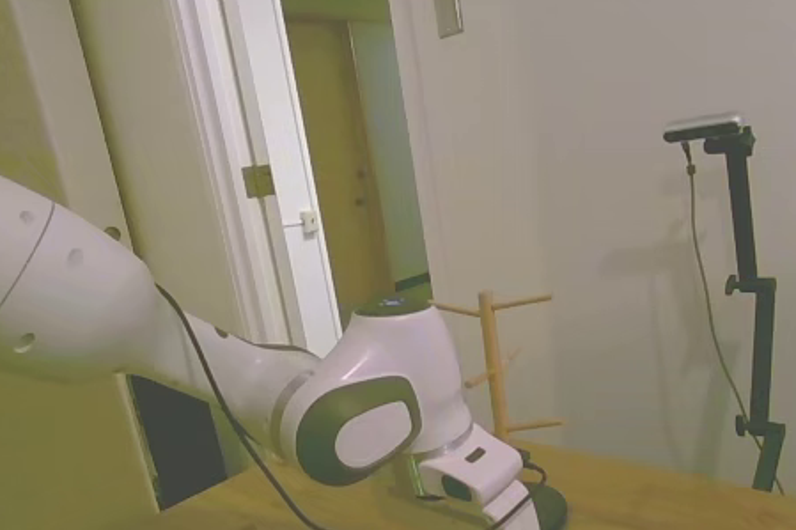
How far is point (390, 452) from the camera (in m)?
0.574
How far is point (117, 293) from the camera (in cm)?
43.6
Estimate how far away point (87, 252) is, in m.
0.426
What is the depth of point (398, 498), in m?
0.720
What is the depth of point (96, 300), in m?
0.425
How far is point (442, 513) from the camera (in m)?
0.677
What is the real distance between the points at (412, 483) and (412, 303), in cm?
16.7
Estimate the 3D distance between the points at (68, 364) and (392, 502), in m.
0.376
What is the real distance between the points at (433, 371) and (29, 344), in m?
0.298
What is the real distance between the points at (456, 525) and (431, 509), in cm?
3.2
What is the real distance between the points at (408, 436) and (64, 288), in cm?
27.7
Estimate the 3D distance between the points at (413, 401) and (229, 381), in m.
0.167
